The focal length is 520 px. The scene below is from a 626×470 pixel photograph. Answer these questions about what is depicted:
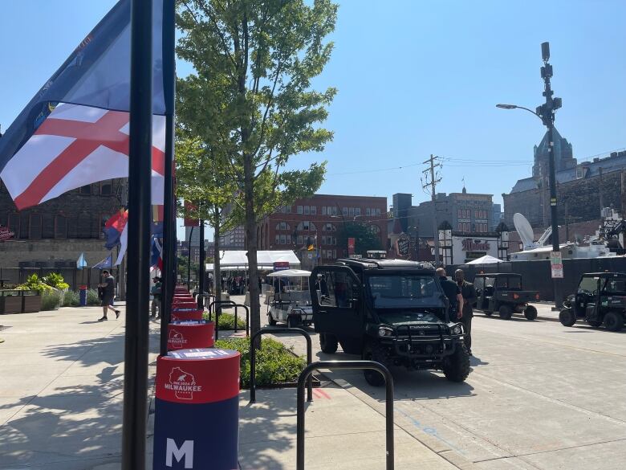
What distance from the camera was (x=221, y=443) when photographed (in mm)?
3527

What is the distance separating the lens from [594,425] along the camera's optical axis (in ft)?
20.6

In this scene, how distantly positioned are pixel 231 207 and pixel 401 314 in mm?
12156

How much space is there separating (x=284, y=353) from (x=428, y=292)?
9.87ft

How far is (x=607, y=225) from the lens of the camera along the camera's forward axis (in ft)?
121

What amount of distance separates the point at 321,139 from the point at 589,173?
7635 cm

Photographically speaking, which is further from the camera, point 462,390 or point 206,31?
point 206,31

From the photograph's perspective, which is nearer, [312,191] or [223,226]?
[312,191]

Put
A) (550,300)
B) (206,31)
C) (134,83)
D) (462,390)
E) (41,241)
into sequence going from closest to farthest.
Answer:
(134,83), (462,390), (206,31), (550,300), (41,241)

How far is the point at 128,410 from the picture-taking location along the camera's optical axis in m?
3.09

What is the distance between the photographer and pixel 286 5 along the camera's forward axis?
32.4ft

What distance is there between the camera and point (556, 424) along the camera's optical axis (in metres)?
6.32

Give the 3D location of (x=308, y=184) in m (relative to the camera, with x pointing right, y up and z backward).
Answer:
(-0.10, 1.10, -11.32)

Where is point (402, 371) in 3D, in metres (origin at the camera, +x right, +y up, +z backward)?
(1.72, -2.62, -9.95)

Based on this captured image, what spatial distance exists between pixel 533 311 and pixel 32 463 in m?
21.0

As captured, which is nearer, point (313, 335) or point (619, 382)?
point (619, 382)

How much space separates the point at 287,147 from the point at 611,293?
12725mm

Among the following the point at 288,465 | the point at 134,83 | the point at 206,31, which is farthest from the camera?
the point at 206,31

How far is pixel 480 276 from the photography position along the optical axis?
80.3 ft

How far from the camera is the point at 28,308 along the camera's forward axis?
21594 millimetres

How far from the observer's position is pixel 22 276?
38969 mm

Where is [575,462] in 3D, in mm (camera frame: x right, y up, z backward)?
(2543, -2198, -5020)

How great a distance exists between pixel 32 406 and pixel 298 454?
179 inches
